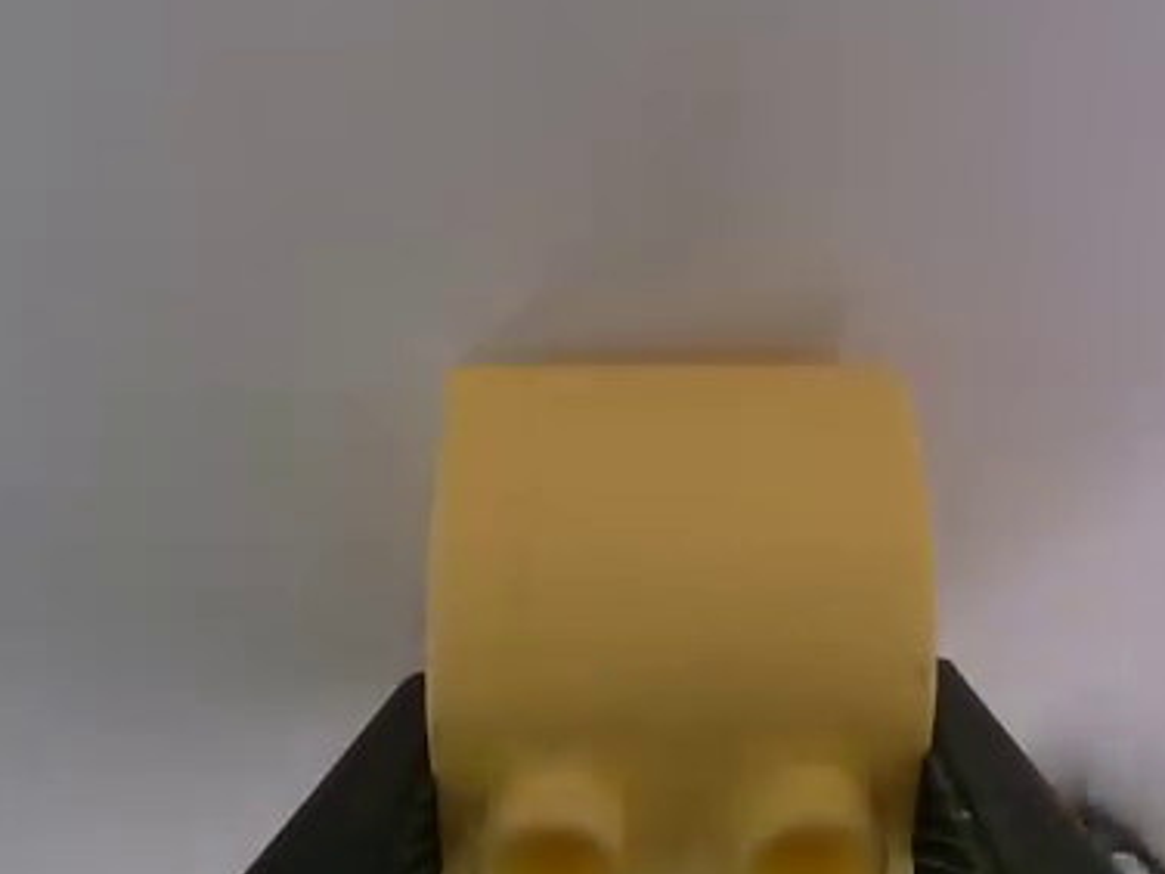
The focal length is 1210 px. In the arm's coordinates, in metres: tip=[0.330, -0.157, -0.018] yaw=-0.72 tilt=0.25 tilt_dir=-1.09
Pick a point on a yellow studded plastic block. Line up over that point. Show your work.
Yellow studded plastic block: pixel (680, 550)
Where the gripper would land: (674, 738)
Offset right in the picture ~ -0.001 m
Offset up in the picture ~ 0.026 m
Picture right, in the arm's axes = (cos(yaw), sin(yaw)) = (cos(-0.72), sin(-0.72)) = (0.752, -0.659)
Picture up, in the arm's axes = (-sin(yaw), cos(yaw)) = (0.659, 0.752)
Move = offset right * picture right + offset up * picture up = -0.001 * (0.752, -0.659) + 0.026 * (0.659, 0.752) = (0.016, 0.020) m
Target = tip + move = (0.330, -0.157) + (0.016, 0.020) = (0.346, -0.137) m
Length of the move = sqrt(0.016**2 + 0.020**2) = 0.026 m
Lined up before moving (within 0.02 m)? 0.026 >= 0.02, so no
